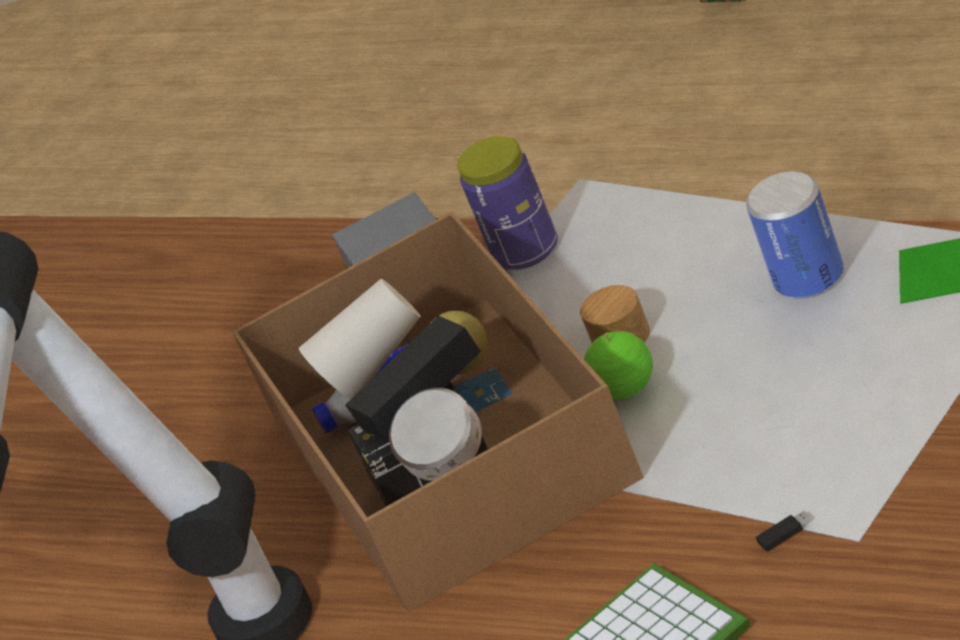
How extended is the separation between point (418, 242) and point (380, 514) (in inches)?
16.72

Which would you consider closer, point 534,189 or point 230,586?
point 230,586

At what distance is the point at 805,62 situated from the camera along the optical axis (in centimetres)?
457.5

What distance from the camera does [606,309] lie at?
9.881ft

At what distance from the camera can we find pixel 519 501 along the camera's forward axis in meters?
2.819

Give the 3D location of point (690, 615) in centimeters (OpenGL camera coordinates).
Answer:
(18.8, -26.4, -267.7)

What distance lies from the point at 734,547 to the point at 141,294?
92.1cm

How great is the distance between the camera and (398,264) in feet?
10.167

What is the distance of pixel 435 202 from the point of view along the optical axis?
461.0 centimetres

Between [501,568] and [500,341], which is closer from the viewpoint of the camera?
[501,568]

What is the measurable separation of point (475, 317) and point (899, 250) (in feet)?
1.490

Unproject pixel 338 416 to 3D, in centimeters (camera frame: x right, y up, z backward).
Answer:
(-14.4, -9.8, -304.5)

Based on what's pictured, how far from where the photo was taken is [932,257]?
2.976m

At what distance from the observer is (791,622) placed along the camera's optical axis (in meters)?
2.653

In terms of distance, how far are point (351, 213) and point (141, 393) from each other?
4.752 ft

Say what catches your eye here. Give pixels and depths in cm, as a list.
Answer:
- plug [782, 530]: 273.4 cm
- can [434, 433]: 284.2 cm

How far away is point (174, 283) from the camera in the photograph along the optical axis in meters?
3.388
